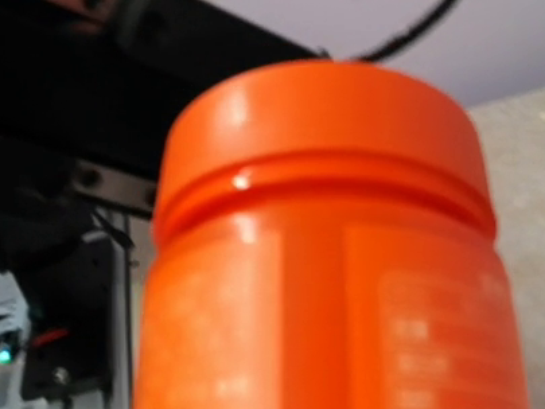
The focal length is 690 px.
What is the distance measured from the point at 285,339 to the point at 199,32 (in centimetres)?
10.9

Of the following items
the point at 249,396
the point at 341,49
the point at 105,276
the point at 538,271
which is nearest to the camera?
the point at 249,396

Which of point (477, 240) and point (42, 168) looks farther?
point (42, 168)

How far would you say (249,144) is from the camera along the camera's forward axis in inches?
3.22

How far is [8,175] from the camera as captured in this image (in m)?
0.159

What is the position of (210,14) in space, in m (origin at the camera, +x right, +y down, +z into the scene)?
(-0.015, -0.045, 0.160)

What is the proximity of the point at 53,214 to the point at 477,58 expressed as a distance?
69.4 centimetres

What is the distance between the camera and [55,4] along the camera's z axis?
0.160 metres

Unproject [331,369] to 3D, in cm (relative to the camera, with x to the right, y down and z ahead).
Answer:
(0.6, 1.7, 6.8)

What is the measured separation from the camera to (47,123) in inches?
6.54

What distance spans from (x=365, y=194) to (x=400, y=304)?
0.014 meters

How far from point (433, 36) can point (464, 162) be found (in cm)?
70.6

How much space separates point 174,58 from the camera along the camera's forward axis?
163 mm

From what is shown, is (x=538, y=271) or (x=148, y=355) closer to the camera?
(x=148, y=355)

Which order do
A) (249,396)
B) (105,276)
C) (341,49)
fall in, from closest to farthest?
(249,396)
(105,276)
(341,49)

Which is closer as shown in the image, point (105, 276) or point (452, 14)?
point (105, 276)

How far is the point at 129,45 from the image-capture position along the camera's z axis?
0.157m

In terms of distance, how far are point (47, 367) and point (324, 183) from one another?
1.520ft

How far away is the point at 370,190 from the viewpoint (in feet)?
0.258

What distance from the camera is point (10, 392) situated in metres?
0.490

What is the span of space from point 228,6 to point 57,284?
33.5 centimetres

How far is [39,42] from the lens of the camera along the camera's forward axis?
6.29 inches

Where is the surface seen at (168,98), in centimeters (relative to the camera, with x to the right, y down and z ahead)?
(-2.7, -2.7, 17.7)
